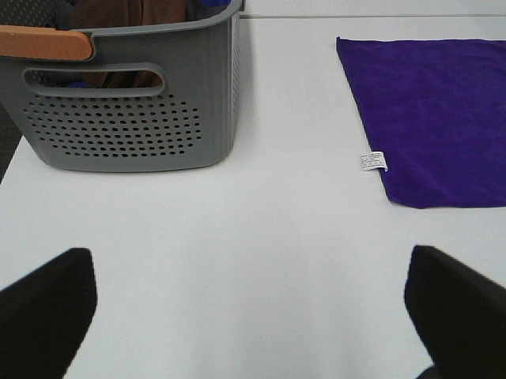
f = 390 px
Which has fewer pixel columns between it and the image's left edge: the orange handle or the tag at (372, 162)?
Answer: the orange handle
A shout from the camera bounces off each object. Which of the tag at (372, 162) or the orange handle sends its echo back quicker?
Answer: the orange handle
Suppose something hits the orange handle on the side next to the tag at (372, 162). Does the orange handle move right or left in the image?
Answer: left
Suppose a cable pulls the tag at (372, 162) and the orange handle toward the lens at the same speed. Does the tag at (372, 162) arrive first?
Answer: no
Starting a slow upward pan at the bottom of the picture, which would a viewer see before the other: the tag at (372, 162) or the orange handle?
Answer: the tag
